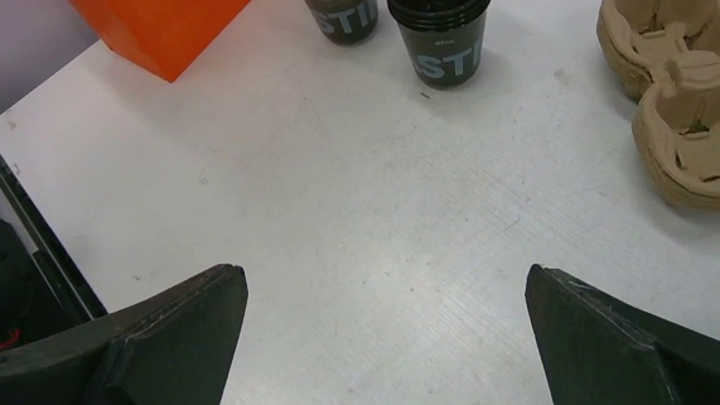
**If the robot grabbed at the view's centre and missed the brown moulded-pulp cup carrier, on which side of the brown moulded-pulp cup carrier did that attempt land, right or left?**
Left.

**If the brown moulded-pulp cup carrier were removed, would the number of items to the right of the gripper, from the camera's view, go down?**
Yes.

